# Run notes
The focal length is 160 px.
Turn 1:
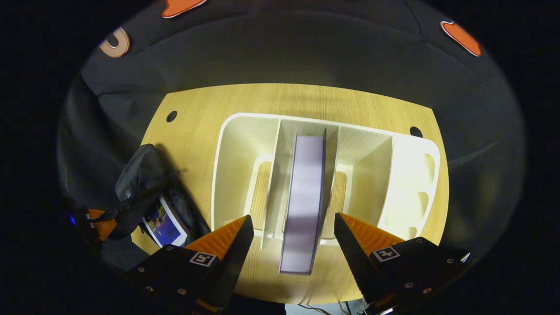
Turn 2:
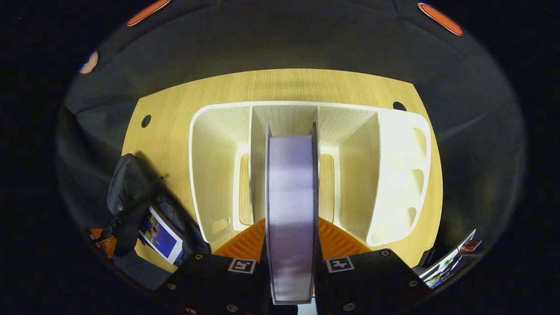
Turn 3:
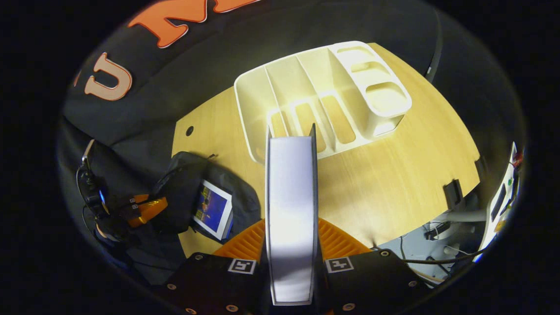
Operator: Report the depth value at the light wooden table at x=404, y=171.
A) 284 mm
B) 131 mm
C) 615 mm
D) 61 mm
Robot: A
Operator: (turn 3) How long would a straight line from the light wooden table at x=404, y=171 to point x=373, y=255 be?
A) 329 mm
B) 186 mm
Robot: A
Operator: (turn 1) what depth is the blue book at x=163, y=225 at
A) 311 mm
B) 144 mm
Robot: A
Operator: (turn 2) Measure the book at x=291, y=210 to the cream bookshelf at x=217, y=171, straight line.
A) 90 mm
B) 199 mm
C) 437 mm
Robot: B
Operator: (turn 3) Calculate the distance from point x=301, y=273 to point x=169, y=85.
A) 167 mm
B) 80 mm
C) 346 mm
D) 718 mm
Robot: D
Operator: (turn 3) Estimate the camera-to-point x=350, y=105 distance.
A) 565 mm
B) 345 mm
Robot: B
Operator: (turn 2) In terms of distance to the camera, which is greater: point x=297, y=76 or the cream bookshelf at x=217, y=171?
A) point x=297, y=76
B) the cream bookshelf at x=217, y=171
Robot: A
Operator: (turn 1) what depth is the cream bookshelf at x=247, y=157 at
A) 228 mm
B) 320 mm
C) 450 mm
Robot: B
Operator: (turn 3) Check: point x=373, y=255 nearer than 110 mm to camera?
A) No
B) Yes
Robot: B
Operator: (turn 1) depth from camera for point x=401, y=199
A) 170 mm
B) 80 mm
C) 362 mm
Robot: A
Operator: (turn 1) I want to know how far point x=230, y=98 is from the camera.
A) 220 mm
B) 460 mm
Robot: B
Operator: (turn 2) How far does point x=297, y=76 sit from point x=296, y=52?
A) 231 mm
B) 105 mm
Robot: B
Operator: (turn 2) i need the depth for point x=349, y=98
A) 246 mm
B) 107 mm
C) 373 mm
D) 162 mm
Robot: C
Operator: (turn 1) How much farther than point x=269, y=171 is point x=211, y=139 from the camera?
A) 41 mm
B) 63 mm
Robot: B
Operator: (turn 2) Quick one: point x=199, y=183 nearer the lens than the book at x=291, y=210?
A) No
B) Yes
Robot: A
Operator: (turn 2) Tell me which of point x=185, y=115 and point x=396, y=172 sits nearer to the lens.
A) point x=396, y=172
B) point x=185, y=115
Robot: A
